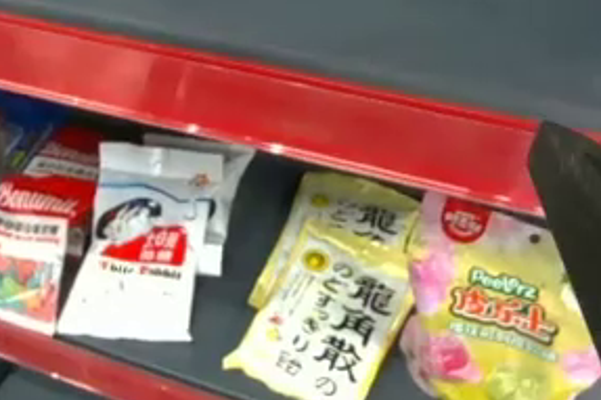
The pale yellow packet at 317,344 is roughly 11.8cm across.
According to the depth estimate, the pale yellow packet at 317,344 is 65.1cm from the camera.
